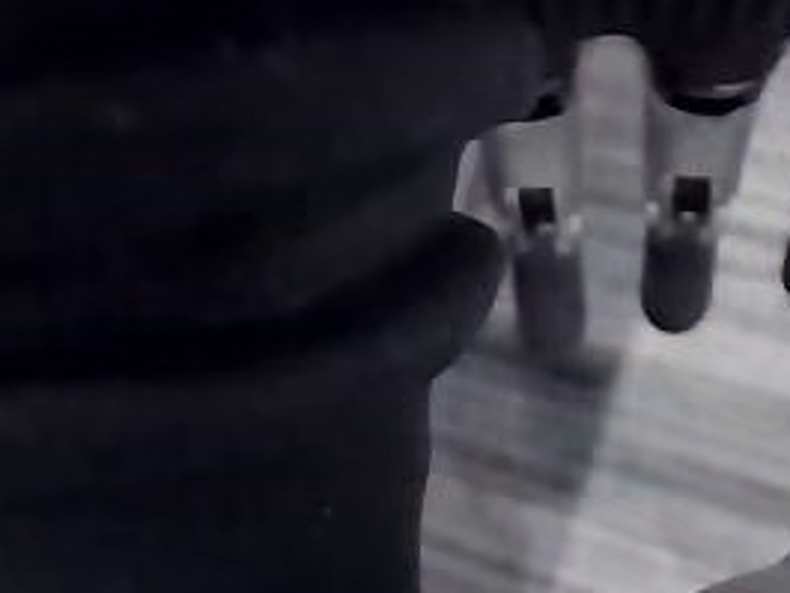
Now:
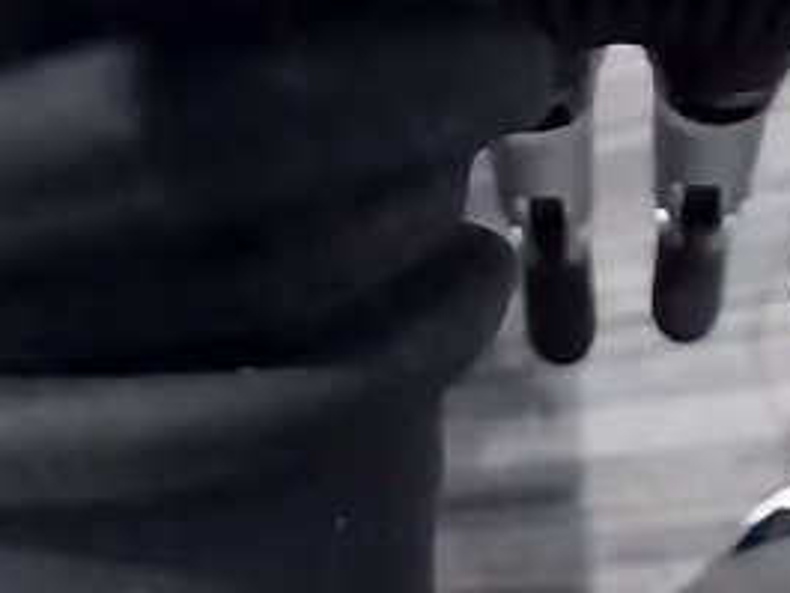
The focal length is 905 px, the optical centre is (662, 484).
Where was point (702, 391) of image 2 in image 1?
[769, 329]
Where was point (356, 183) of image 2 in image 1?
on the gripper
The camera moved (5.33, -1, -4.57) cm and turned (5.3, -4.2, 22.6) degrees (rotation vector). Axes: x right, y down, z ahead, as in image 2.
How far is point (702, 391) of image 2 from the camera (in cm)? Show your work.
Match in image 1: (769, 329)
Lens distortion: small
Without the rotation = (769, 329) rotated by (-5.3, 4.2, -22.6) degrees = (782, 369)
Shift in x = 782 - 702 = 80 px
Pixels from centre = 782 - 662 = 120 px
Depth = (focal length * move right - pixels from centre * move ahead) / shift = (905 * 5.33 - 120 * (-4.57)) / 80 = (4823.65 - (-548.4)) / 80 = 5372.05 / 80 = 67.2 cm
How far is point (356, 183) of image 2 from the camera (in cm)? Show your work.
Match in image 1: it moves with the camera, so can't triangulate
Depth: about 5.4 cm
